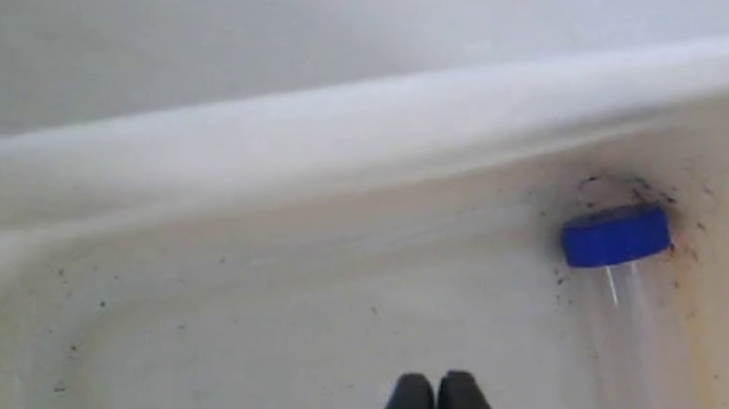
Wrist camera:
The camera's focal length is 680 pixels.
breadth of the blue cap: 1.9 centimeters
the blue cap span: 3.6 centimeters
